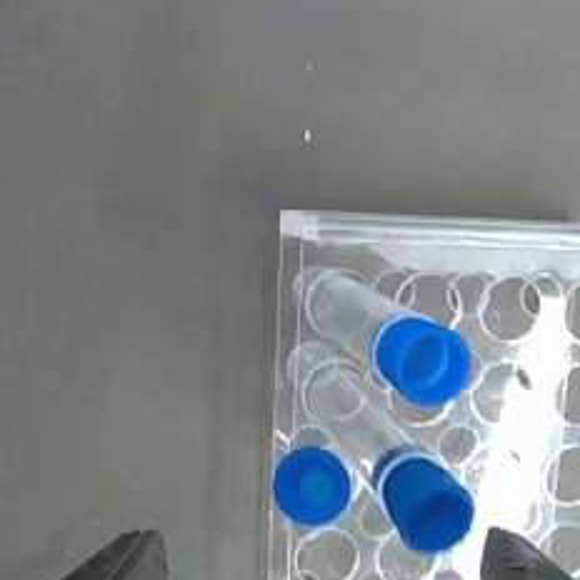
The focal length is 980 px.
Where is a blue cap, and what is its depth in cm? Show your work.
Location: (426, 361)
Opposite edges: (376, 338), (465, 382)
Apparent span = √((465 − 376)² + (382 − 338)²) = 99 px
Physical span ≈ 1.6 cm
Depth = focal length × physical span / apparent span = 980 × 1.6 / 99 = 15.8 cm
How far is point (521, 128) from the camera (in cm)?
23.6
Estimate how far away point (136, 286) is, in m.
0.23
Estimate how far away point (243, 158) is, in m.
0.23
